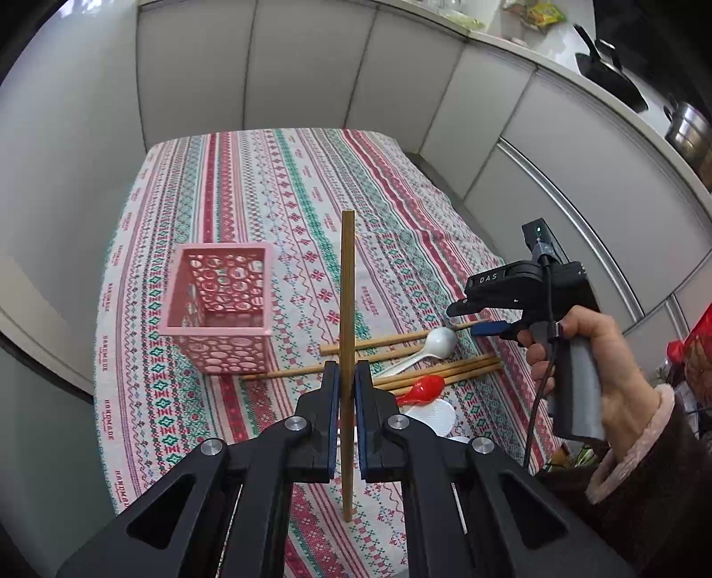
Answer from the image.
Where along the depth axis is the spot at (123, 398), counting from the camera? 19.0 centimeters
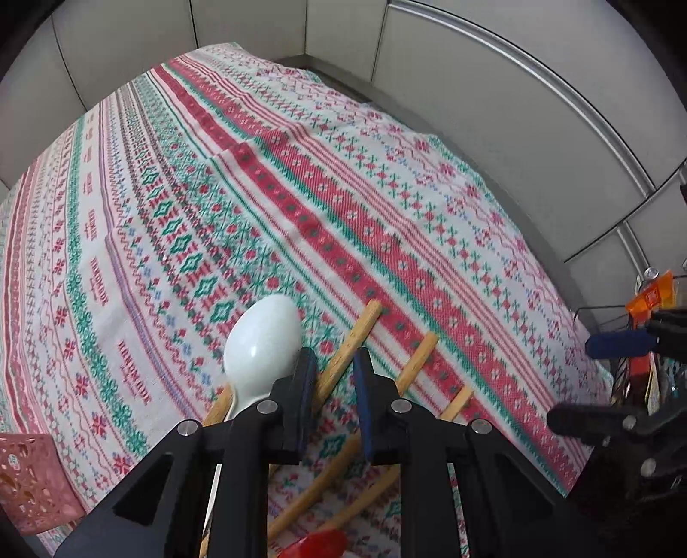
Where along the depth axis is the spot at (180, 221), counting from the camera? 14.8 centimeters
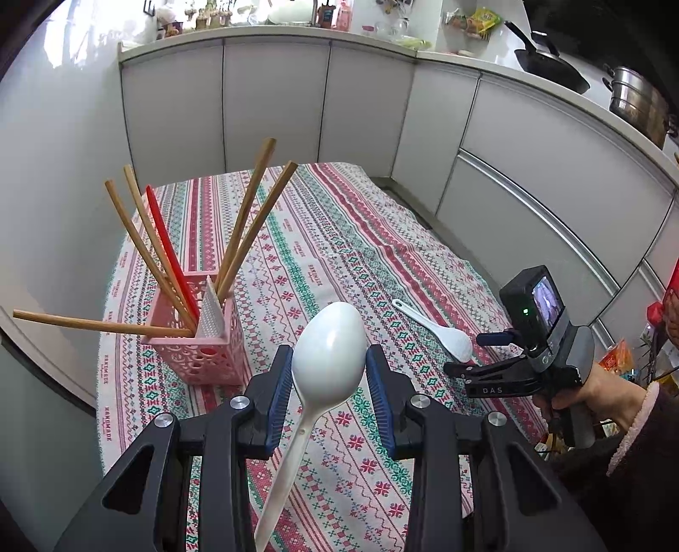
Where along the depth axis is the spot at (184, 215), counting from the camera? 46.0 centimeters
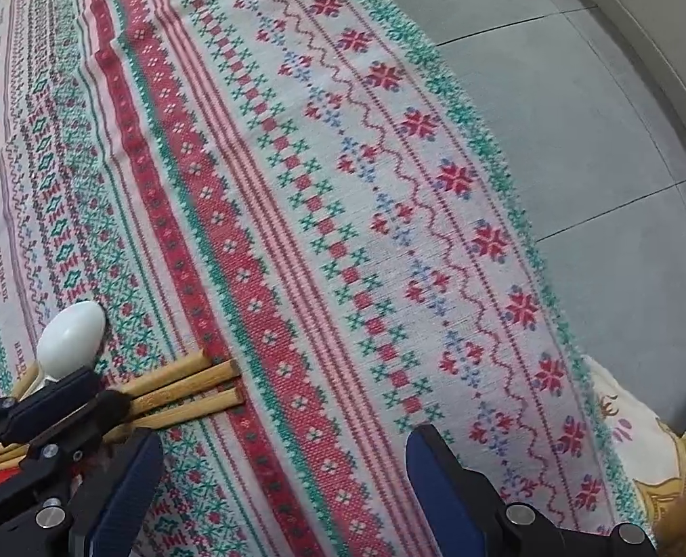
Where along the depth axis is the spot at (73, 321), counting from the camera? 18.1 centimeters
